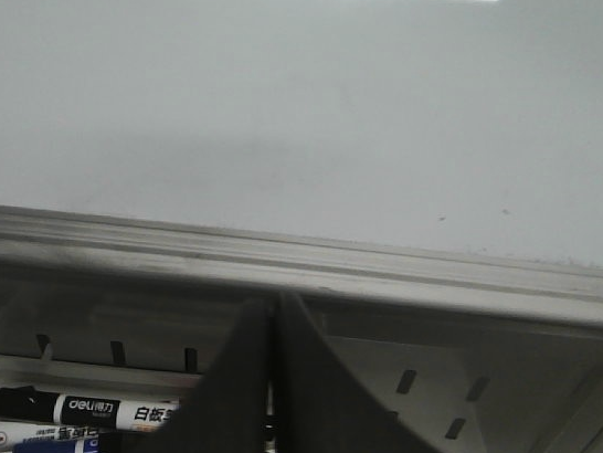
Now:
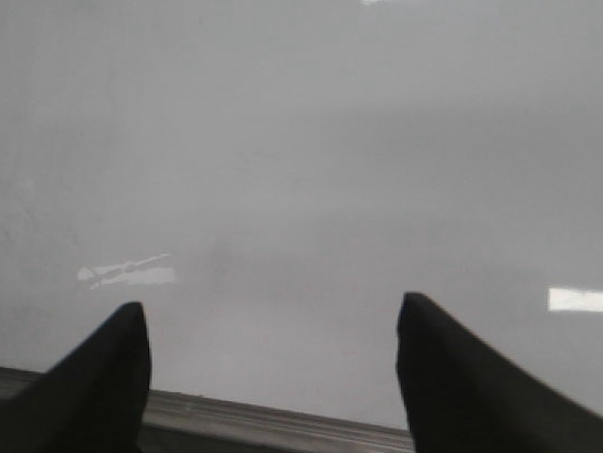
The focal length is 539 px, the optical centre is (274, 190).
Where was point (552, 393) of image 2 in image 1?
on the gripper
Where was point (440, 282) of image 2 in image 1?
[212, 27]
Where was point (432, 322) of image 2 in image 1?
on the gripper
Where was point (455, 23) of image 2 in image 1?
out of view
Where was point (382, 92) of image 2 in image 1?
out of view
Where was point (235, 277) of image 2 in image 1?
out of view
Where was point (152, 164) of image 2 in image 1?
out of view
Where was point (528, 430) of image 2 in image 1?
on the gripper
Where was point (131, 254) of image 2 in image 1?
out of view
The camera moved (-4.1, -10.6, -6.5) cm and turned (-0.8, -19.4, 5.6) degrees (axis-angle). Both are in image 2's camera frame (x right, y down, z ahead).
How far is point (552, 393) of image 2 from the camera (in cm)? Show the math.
Match in image 1: it moves with the camera, so can't triangulate
Estimated depth ~ 7.8 cm
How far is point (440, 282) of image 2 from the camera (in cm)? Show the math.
Match in image 1: (212, 27)
Lens distortion: small
Without the rotation = (212, 27) rotated by (0.8, 19.4, -5.6) degrees = (380, 14)
Disparity in y = 14 - 282 = -268 px
Pixels from centre = 14 - 190 = -176 px
Depth = (focal length * move down - pixels from centre * move ahead) / disparity = (539 * (-10.6) - (-176) * (-6.5)) / (-268) = (-5713.4 - 1144) / (-268) = -6857.4 / (-268) = 25.6 cm
